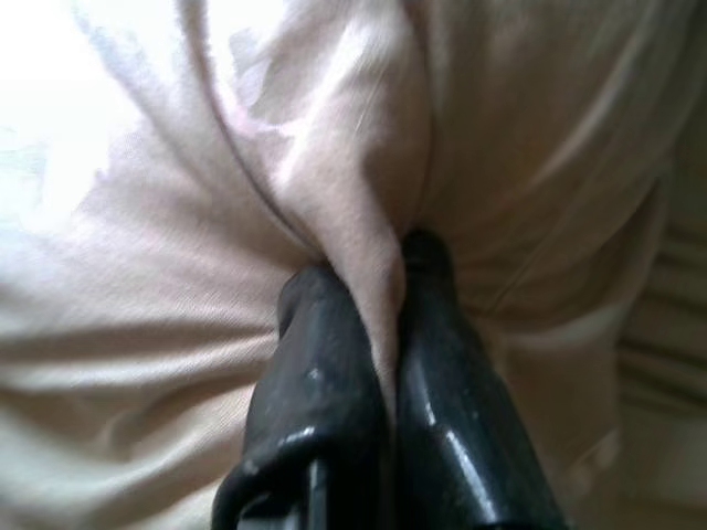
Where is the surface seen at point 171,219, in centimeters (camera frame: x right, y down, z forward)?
(-3.7, -0.9, 9.1)

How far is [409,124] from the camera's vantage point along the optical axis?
70 mm

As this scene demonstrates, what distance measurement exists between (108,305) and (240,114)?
50 mm

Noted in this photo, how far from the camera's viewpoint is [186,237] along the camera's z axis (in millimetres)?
91

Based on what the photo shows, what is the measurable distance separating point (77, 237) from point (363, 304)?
7.1 cm

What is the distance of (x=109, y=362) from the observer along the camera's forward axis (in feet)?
0.318

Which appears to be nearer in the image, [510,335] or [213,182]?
[213,182]

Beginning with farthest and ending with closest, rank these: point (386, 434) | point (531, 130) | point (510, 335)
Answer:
point (510, 335) → point (531, 130) → point (386, 434)

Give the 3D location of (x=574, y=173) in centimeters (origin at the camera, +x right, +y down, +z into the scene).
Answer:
(4.6, -1.8, 8.8)

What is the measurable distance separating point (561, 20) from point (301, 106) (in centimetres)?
4.8

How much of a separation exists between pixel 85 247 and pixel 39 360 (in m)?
0.029

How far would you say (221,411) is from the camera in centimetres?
9.5

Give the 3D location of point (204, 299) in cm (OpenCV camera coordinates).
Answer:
(-3.0, 0.8, 9.1)

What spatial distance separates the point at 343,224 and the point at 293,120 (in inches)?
0.83

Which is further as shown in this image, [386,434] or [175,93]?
[175,93]

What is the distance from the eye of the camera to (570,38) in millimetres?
77

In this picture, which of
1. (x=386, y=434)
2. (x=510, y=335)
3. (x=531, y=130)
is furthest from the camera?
(x=510, y=335)

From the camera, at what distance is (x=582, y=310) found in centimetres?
11.0

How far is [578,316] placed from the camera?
0.359ft

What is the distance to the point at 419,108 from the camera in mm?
71

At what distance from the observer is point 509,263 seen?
0.099 meters
